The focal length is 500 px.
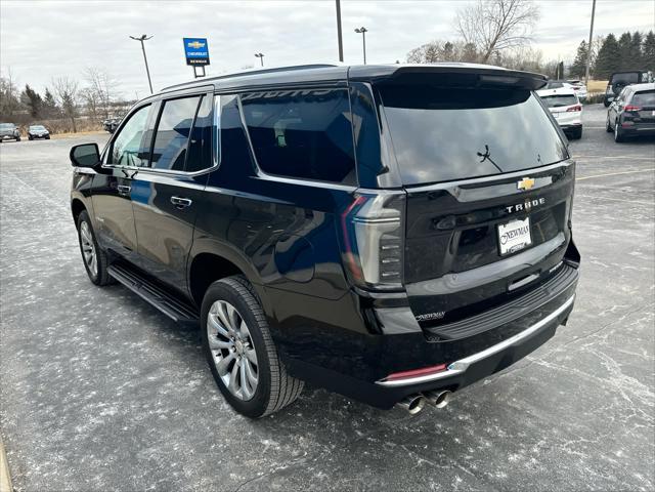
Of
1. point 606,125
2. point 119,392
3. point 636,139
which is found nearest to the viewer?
point 119,392

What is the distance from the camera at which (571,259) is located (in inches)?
119

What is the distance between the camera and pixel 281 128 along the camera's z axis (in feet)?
7.97

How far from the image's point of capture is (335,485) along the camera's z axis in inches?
91.7

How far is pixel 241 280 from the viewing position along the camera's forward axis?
2.70 m

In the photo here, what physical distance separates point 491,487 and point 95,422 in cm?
215

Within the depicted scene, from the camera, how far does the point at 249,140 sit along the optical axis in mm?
2602

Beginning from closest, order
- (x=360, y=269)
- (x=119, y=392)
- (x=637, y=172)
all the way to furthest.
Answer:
(x=360, y=269) < (x=119, y=392) < (x=637, y=172)

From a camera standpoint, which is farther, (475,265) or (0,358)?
(0,358)

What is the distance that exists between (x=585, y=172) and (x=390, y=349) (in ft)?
35.3

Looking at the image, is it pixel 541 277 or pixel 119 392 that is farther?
pixel 119 392

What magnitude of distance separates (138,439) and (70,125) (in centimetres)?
6334

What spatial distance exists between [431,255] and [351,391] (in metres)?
0.70

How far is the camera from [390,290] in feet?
6.61

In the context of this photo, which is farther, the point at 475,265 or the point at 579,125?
the point at 579,125

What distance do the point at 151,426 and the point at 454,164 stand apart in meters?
2.15

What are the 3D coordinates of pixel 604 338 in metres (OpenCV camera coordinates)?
(2.00, 0.67, 3.61)

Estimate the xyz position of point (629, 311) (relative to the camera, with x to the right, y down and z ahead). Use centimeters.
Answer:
(244, 52, 404)

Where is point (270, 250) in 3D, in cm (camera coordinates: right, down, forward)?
(-27, 2, 237)

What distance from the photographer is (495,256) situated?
7.63ft

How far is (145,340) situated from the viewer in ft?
12.8

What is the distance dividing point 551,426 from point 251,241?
1.88 meters

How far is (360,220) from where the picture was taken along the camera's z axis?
197 cm
